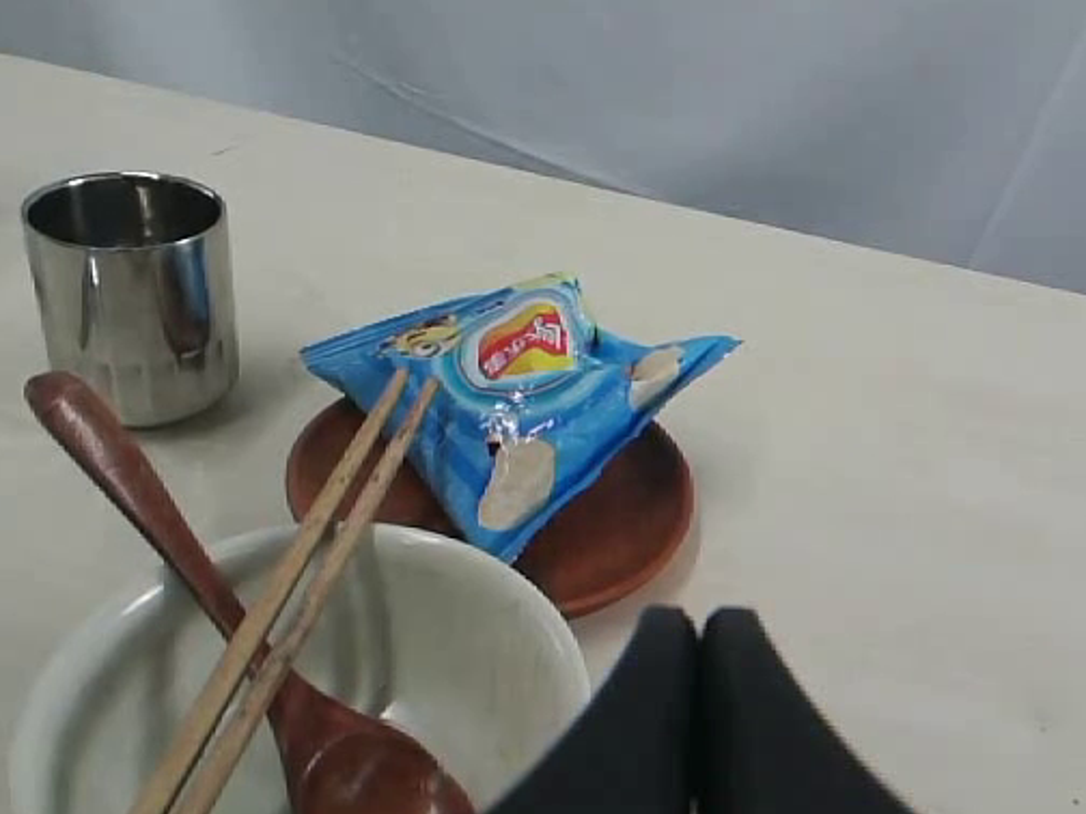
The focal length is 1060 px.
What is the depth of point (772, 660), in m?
0.101
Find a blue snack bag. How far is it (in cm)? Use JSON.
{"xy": [518, 386], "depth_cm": 38.2}
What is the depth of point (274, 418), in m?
0.441
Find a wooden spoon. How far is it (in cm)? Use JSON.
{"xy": [223, 614], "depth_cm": 26.6}
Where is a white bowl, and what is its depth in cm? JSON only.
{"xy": [447, 657], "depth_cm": 31.7}
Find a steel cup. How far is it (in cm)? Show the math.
Location: (132, 296)
Edge pixels: (120, 173), (144, 428)
Apparent size = sqrt((144 - 120)^2 + (428 - 173)^2) = 256 px
Actual size: about 9.8 cm
Depth = focal length * actual size / apparent size = 1060 * 9.8 / 256 = 40.6 cm
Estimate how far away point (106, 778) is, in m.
0.255
